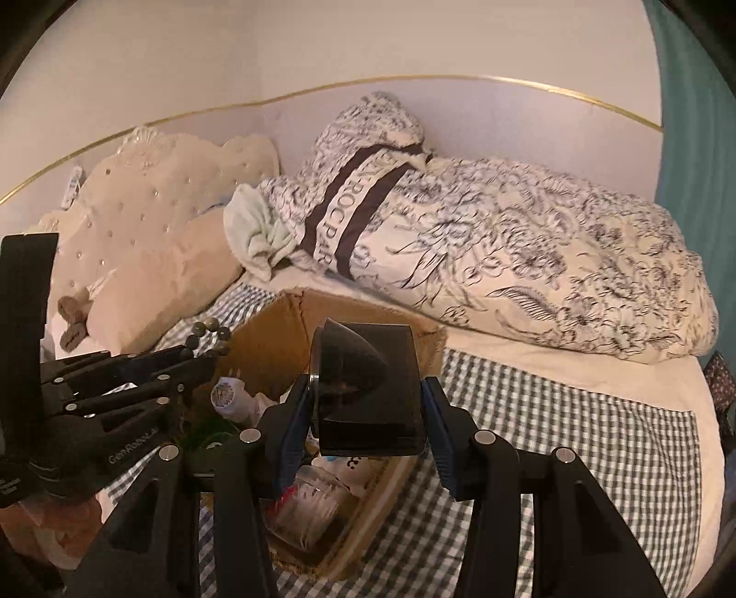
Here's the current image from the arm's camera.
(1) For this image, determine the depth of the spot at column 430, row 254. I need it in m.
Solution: 0.481 meters.
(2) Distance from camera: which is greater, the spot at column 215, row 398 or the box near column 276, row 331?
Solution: The box near column 276, row 331.
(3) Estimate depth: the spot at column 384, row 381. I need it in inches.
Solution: 4.7 inches.
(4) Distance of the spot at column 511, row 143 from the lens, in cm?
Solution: 86.5 centimeters.
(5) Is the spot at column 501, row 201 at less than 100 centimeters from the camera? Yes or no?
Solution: Yes.
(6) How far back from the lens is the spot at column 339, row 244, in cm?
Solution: 53.9 centimeters.
